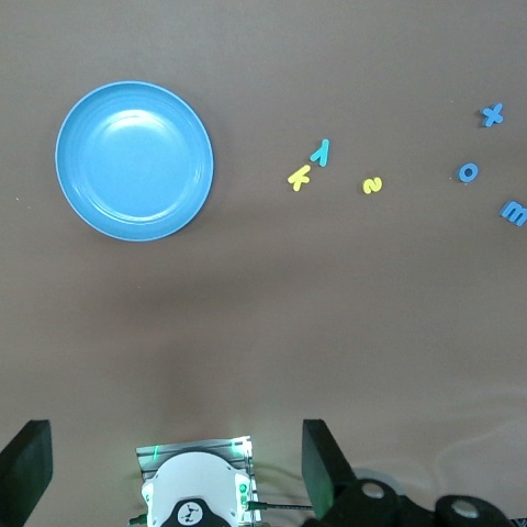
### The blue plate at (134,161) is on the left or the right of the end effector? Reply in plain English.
My answer: left.

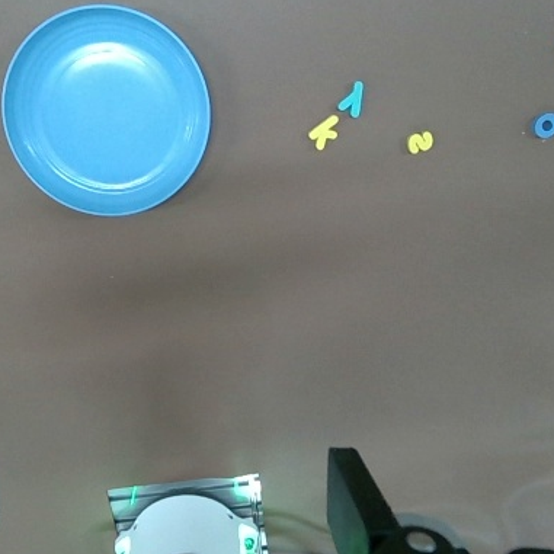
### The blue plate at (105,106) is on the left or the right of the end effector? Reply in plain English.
My answer: left.

